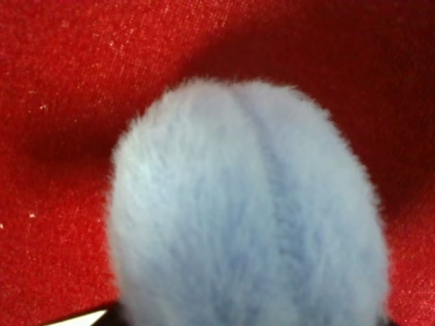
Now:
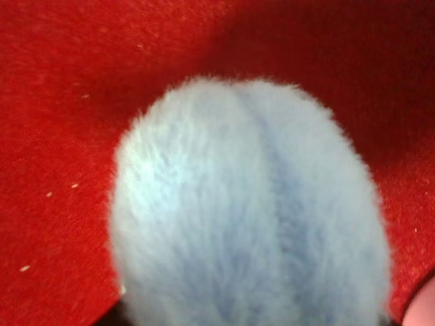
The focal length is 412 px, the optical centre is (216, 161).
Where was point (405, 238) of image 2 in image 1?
[428, 270]
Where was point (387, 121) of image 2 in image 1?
[414, 136]
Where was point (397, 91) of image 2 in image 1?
[427, 100]
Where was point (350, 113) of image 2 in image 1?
[369, 126]
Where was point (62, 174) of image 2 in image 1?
[15, 202]
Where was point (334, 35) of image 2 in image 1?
[352, 31]
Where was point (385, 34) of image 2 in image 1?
[415, 30]
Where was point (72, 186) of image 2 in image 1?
[29, 216]
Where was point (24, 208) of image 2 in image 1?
out of view
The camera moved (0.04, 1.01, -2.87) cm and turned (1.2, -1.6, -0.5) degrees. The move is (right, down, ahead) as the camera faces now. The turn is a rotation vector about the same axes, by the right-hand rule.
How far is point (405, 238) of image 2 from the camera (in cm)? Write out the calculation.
Match in image 1: (428, 270)
Lens distortion: small
Without the rotation = (428, 270) rotated by (-1.2, 1.6, 0.5) degrees = (443, 283)
Disparity in y = 283 − 238 = 45 px
Pixels from centre = 283 − 161 = 122 px
Depth = (focal length × move down − pixels from centre × move ahead) ÷ disparity = (412 × 1.01 − 122 × (-2.87)) ÷ 45 = (416.12 − (-350.14)) ÷ 45 = 766.26 ÷ 45 = 17.0 cm
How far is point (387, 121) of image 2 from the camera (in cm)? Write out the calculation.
Match in image 1: (414, 136)
Lens distortion: small
Without the rotation = (414, 136) rotated by (-1.2, 1.6, 0.5) degrees = (428, 146)
Disparity in x = 428 − 387 = 41 px
Pixels from centre = 428 − 216 = 212 px
Depth = (focal length × move right − pixels from centre × move ahead) ÷ disparity = (412 × 0.04 − 212 × (-2.87)) ÷ 41 = (16.48 − (-608.44)) ÷ 41 = 624.92 ÷ 41 = 15.2 cm
